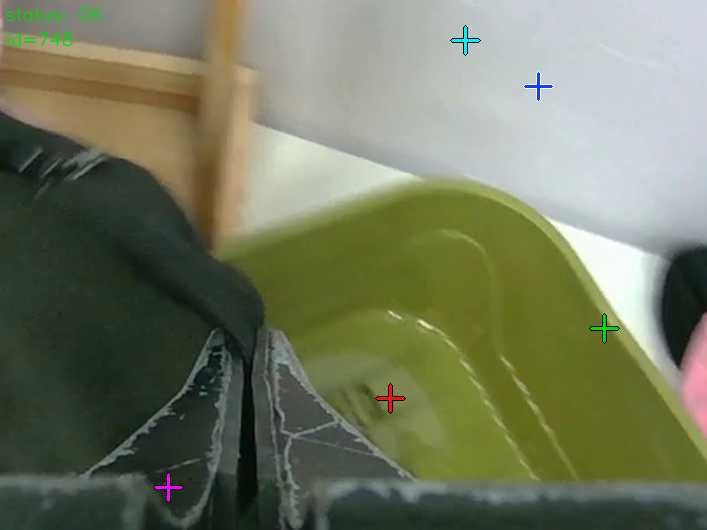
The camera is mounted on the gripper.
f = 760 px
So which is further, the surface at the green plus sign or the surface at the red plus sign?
the surface at the red plus sign
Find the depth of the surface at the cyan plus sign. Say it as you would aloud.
fifty-three centimetres
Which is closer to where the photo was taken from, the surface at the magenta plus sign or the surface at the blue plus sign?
the surface at the magenta plus sign
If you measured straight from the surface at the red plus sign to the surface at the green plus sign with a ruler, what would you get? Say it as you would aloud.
sixteen centimetres
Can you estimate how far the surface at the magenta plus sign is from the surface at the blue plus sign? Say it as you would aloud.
fifty-two centimetres
